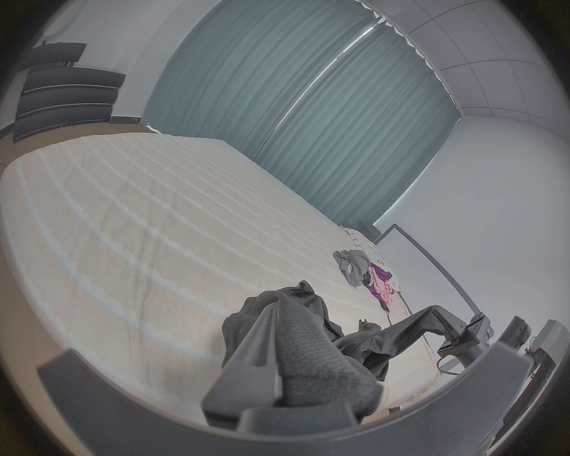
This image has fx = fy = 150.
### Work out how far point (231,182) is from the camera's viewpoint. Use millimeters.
625 millimeters

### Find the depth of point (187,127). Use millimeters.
1420 millimeters

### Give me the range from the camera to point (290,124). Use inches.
55.5 inches

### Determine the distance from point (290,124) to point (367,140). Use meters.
0.858 meters

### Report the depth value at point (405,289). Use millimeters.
1062 millimeters

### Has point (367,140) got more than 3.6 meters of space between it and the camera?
no

